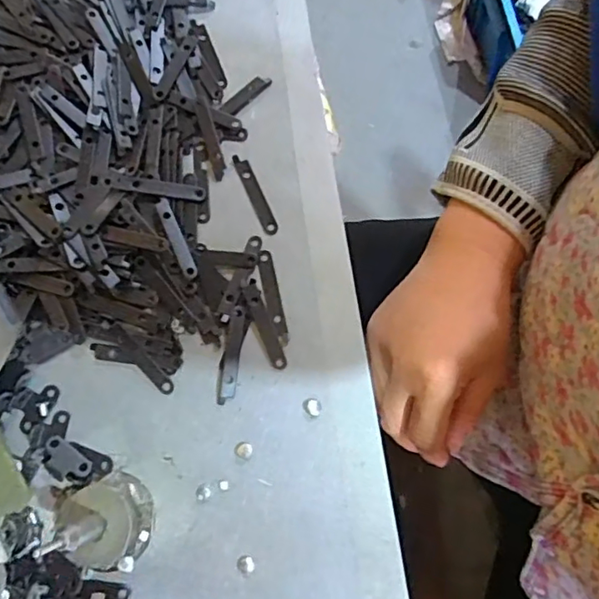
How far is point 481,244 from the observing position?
13.28 inches

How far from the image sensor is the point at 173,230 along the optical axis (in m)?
0.334

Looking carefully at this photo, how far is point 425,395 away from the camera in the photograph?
32.5cm

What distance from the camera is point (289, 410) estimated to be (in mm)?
321

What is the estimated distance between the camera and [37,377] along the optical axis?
328 millimetres

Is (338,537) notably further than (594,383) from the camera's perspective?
Yes

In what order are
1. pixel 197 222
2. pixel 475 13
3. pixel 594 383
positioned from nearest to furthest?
pixel 594 383 < pixel 197 222 < pixel 475 13

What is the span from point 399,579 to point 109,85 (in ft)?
1.072

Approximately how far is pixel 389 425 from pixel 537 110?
0.207 meters

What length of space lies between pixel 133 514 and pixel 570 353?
236mm

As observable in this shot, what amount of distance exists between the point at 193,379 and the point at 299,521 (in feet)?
0.309

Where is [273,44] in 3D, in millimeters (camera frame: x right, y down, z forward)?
(-17, -165, 363)

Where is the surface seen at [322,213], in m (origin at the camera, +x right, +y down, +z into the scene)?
(0.013, -0.051, 0.338)

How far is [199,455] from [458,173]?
22.8 cm

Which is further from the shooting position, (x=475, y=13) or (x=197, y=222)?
(x=475, y=13)

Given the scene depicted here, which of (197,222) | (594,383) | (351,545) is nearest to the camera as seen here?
(594,383)

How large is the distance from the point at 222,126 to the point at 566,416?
251mm

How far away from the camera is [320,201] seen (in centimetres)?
33.9

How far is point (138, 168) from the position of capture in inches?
13.41

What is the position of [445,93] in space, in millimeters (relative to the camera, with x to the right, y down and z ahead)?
(318, -452, 1235)

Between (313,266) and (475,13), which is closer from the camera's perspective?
(313,266)

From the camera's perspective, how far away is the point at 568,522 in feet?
0.968

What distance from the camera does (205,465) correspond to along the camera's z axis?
317 millimetres
